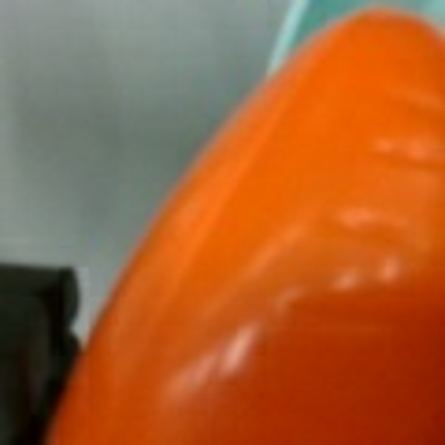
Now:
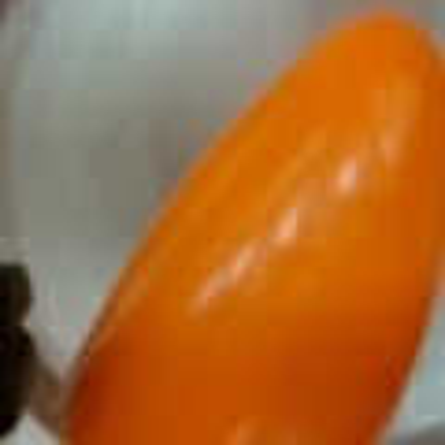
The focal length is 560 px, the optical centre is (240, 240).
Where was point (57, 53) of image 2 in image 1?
out of view
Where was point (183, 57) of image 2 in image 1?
out of view
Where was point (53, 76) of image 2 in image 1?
out of view
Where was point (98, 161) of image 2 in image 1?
out of view
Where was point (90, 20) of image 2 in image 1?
out of view
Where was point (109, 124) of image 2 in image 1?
out of view
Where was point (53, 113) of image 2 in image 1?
out of view
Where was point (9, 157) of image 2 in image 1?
out of view
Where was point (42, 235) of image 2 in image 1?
out of view
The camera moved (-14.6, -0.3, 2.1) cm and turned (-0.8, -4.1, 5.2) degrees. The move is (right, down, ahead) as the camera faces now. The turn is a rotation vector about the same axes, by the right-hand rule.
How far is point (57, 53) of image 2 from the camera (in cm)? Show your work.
Same point in image 1: out of view, so can't triangulate
Depth ≈ 8.7 cm
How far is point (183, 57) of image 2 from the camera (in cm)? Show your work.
Same point in image 1: out of view, so can't triangulate
Depth ≈ 8.7 cm
